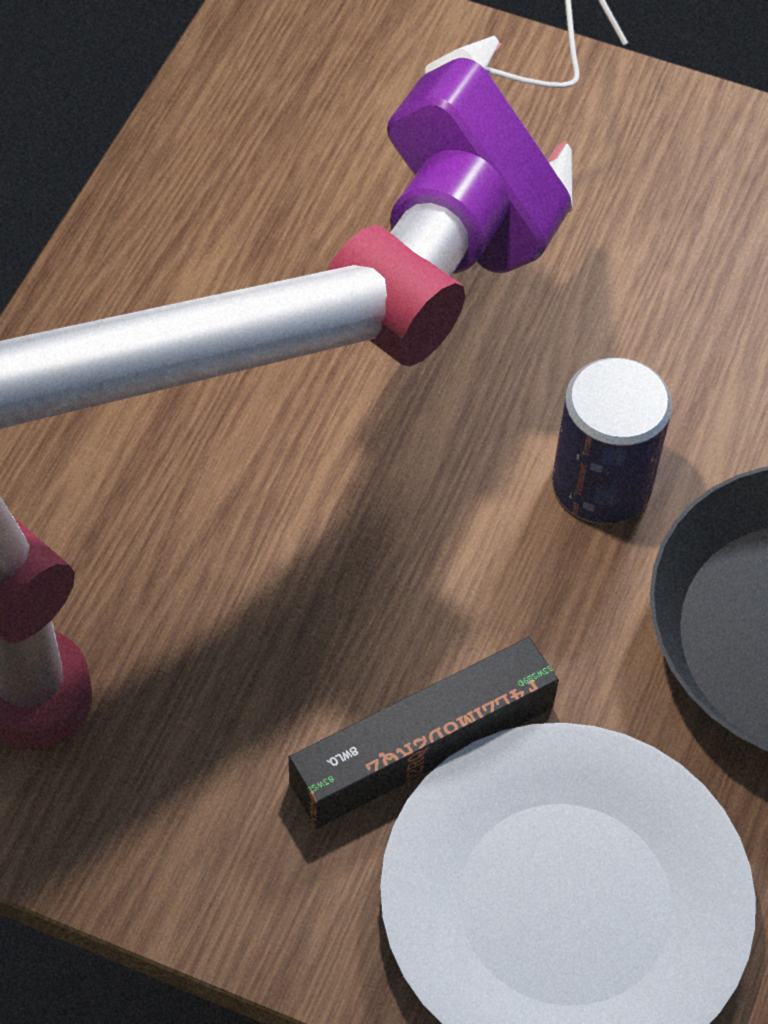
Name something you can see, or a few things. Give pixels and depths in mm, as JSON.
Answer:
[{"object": "box", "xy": [421, 731], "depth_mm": 1373}, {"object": "plate", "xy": [567, 884], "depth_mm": 1359}]

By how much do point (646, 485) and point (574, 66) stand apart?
306 millimetres

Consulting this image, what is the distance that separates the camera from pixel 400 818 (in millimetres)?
1361

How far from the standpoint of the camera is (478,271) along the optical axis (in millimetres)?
1637

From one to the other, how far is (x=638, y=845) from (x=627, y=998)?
106 millimetres

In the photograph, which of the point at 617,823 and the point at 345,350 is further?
the point at 345,350

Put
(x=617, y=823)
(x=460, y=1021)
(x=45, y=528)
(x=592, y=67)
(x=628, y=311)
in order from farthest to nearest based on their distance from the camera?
(x=592, y=67) > (x=628, y=311) > (x=45, y=528) > (x=617, y=823) > (x=460, y=1021)

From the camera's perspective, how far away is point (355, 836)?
137.8 centimetres

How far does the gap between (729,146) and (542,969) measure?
2.401 feet

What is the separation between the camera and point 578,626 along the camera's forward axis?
1.467m

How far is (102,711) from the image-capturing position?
4.667ft

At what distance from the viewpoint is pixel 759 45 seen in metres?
2.835

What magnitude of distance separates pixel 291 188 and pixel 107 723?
49.5cm

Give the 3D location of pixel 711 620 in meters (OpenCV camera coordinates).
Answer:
(0.231, 0.077, 1.468)

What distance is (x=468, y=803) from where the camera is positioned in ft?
4.528

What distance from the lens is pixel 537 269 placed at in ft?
5.380

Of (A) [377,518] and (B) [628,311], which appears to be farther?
(B) [628,311]

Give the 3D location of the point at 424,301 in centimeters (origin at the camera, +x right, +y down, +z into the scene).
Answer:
(2.4, -12.5, 123.8)
